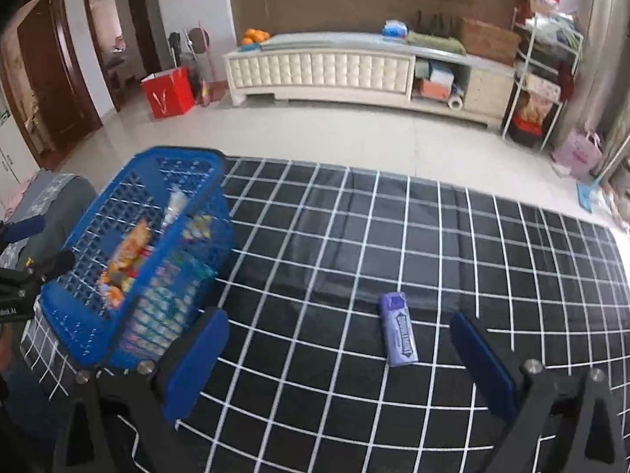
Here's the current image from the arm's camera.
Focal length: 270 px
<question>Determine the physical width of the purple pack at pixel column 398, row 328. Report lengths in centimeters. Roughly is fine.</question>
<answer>3</answer>
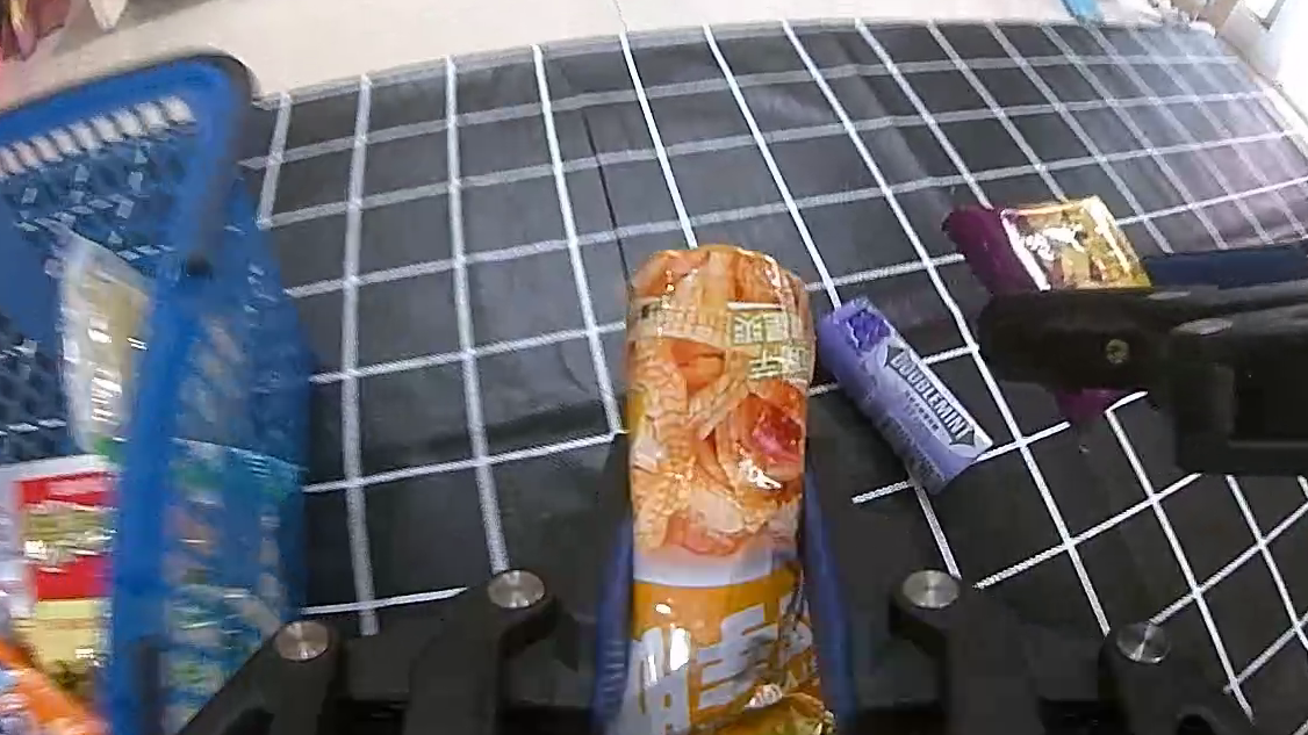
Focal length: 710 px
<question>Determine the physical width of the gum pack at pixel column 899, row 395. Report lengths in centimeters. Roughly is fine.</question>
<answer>3</answer>
